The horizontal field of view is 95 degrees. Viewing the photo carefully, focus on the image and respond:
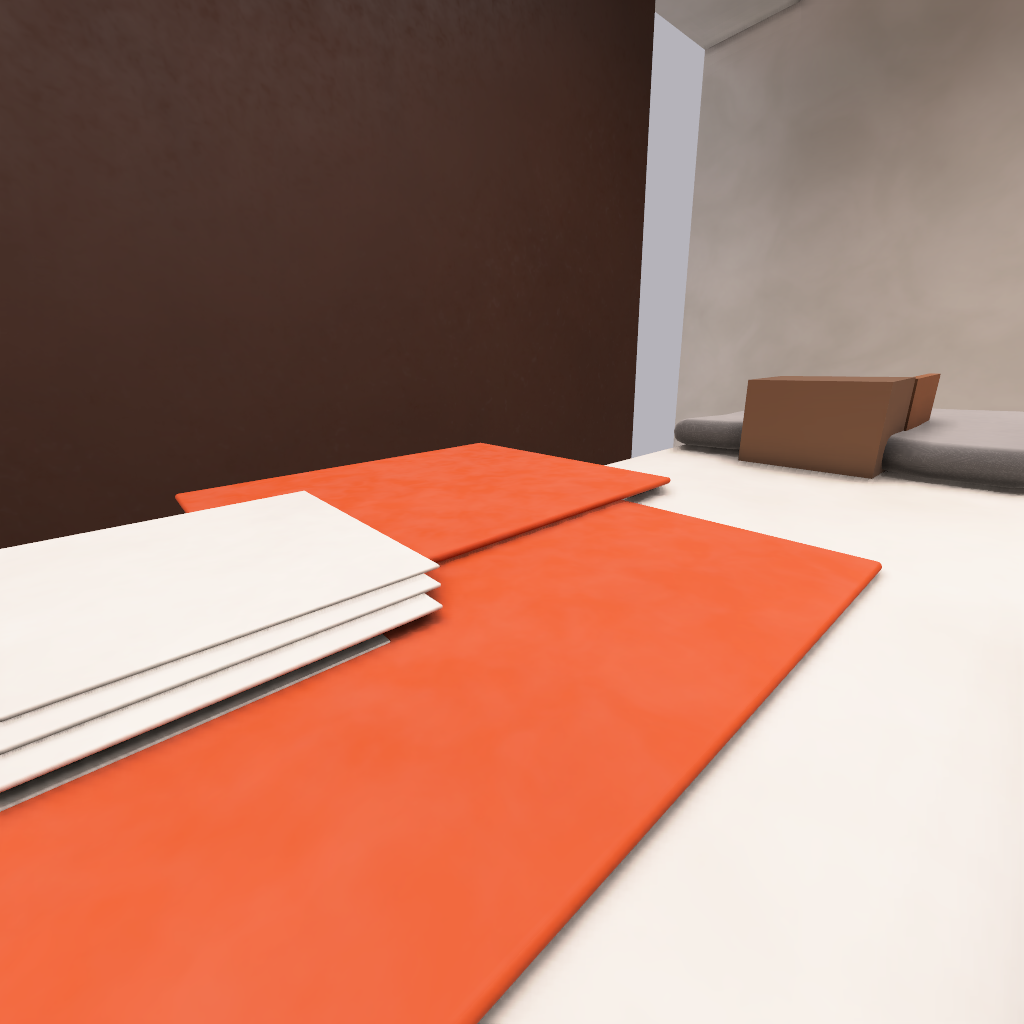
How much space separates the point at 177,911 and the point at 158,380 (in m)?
1.43

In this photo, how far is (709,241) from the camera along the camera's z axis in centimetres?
291.9

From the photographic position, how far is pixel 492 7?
157.8 centimetres

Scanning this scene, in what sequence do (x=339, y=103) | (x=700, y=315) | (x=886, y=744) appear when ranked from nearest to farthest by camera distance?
(x=886, y=744), (x=339, y=103), (x=700, y=315)

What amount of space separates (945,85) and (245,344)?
10.068 ft

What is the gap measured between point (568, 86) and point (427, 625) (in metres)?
2.36

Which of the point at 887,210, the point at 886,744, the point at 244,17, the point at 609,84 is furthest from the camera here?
the point at 887,210

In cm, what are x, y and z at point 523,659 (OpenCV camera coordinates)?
(0.6, 7.8, 24.9)

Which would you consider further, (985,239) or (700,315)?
(700,315)

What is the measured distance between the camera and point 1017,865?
0.15 metres

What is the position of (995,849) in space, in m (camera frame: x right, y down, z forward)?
(0.161, 0.112, 0.156)

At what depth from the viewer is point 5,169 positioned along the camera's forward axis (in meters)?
0.98

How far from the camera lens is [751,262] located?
9.089ft

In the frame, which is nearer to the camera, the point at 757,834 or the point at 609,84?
the point at 757,834

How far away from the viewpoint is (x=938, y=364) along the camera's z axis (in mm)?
2264

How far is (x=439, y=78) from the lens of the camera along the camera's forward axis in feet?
4.97

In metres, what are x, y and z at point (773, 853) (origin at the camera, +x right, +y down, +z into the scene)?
(0.087, 0.114, 0.157)

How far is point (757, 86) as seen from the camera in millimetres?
2556

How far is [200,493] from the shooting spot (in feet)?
1.83

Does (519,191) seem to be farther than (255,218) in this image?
Yes

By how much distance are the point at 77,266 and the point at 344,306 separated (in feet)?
2.04

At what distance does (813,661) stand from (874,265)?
298.6cm

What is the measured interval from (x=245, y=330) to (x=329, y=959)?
1.52 metres
